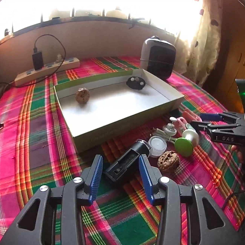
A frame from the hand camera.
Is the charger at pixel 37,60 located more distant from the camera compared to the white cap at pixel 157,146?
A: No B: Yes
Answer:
B
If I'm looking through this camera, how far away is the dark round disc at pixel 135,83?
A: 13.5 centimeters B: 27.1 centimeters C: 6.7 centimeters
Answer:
B
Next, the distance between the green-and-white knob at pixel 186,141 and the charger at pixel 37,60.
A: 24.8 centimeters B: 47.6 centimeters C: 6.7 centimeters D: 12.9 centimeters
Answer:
B
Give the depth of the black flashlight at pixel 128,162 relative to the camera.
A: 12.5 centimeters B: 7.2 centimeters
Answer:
A
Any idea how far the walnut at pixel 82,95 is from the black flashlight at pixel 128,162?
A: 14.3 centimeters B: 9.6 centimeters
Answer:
A
